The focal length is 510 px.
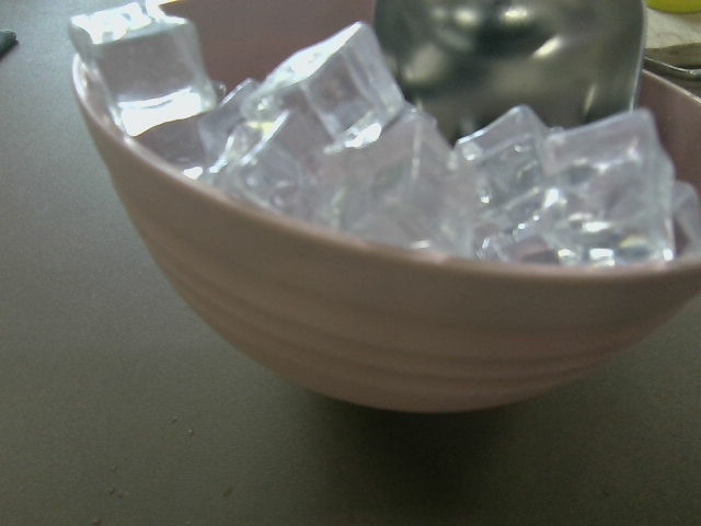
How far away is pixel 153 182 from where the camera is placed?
0.103m

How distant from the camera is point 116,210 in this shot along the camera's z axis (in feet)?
0.912

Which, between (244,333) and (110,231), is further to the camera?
(110,231)

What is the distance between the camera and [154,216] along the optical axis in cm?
11.2

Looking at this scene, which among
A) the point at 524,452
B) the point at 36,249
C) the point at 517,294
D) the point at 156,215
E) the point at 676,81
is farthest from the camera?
the point at 676,81

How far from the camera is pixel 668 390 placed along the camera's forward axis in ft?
0.668

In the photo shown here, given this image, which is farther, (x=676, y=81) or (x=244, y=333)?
(x=676, y=81)

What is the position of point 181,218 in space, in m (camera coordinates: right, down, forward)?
(-0.035, -0.010, 0.105)

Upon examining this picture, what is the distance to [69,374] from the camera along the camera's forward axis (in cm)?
21.7

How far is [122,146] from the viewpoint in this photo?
106 millimetres

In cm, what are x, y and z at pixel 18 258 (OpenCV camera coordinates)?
(-17.0, -0.4, 25.9)

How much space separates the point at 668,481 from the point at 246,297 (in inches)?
6.69

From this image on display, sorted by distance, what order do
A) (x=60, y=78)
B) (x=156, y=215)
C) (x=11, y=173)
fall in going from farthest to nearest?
(x=60, y=78) > (x=11, y=173) > (x=156, y=215)

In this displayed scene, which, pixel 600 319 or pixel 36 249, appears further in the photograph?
pixel 36 249

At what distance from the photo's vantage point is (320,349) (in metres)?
0.115

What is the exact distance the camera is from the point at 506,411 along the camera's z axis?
0.661 ft

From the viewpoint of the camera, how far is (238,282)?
0.108m

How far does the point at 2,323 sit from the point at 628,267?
10.03 inches

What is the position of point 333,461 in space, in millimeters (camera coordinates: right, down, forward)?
(-7, 73, 190)

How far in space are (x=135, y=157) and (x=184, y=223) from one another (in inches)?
0.64

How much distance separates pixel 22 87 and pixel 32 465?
0.941 feet

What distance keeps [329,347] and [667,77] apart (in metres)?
0.345

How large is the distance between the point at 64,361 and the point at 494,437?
183 millimetres
